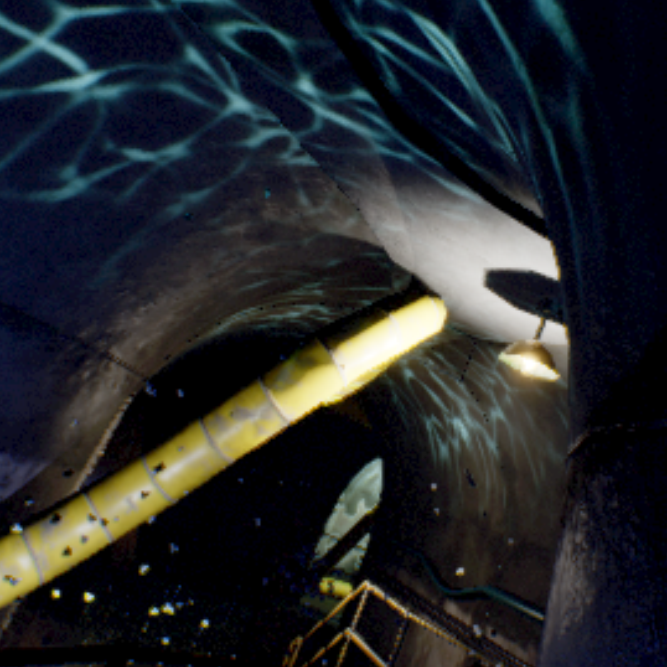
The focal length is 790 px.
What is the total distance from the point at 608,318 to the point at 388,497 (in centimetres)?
1231

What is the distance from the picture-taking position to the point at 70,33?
421 cm

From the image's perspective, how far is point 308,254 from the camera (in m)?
6.64

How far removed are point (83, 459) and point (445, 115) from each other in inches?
184

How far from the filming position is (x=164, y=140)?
5053 millimetres

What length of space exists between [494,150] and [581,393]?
1.99 meters

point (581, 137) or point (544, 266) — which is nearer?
point (581, 137)

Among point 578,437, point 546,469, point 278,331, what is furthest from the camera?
point 278,331

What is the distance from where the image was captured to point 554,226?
2068 mm

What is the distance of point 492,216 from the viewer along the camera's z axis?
4.66 m

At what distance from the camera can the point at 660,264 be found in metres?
1.37

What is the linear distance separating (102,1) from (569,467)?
11.1 feet

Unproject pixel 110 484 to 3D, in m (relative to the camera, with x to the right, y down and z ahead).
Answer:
(-1.50, 1.00, 5.78)

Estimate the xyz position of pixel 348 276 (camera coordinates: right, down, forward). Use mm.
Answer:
(168, -555, 7345)

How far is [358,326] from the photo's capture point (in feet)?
19.0

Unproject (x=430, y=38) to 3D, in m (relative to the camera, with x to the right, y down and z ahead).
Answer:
(0.37, -1.12, 2.87)

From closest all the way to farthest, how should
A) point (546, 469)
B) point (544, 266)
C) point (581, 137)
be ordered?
point (581, 137) → point (544, 266) → point (546, 469)

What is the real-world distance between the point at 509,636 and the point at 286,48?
22.1 feet

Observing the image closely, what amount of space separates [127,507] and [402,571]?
698 centimetres

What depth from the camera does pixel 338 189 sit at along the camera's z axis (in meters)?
5.52

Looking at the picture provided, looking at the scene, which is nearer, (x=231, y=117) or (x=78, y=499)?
(x=231, y=117)

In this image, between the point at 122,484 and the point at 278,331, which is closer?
the point at 122,484

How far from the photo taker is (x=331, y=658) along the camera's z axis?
13.0 m
